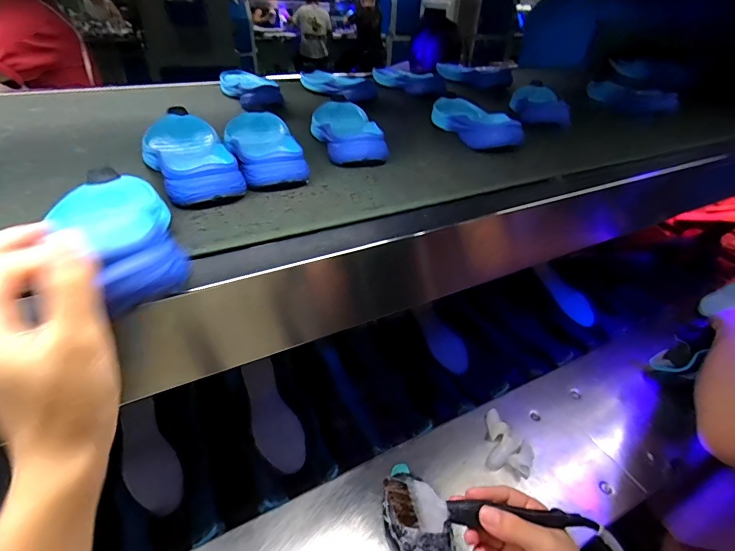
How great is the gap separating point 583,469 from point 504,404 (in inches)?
5.98

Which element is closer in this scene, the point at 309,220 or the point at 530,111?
the point at 309,220

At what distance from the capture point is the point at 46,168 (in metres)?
0.48

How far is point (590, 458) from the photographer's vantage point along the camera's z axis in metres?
0.66

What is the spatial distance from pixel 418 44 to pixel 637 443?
130.4 cm

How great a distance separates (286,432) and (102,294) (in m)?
0.55

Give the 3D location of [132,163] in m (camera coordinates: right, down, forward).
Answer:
(-0.306, -0.147, 0.507)

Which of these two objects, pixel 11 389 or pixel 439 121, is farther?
pixel 439 121

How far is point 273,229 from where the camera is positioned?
0.38 metres

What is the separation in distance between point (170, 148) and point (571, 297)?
97.7 centimetres

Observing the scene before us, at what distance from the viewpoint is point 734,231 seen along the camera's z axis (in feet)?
4.81

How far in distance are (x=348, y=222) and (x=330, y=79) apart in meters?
0.59

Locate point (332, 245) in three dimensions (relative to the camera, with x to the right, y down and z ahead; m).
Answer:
(-0.032, -0.027, 0.344)

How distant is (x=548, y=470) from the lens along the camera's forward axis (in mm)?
624

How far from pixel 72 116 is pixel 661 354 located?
1.20 m

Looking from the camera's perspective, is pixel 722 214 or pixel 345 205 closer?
pixel 345 205

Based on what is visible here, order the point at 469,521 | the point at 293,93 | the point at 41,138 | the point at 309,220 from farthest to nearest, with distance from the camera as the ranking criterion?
1. the point at 293,93
2. the point at 41,138
3. the point at 309,220
4. the point at 469,521

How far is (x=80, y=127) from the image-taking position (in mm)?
620

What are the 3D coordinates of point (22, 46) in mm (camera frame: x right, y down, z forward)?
(-820, -543, 925)

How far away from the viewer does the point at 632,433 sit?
2.286ft

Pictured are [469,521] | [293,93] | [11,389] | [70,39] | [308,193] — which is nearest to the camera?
[11,389]

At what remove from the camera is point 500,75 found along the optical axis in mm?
971

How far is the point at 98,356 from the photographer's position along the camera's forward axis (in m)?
0.19
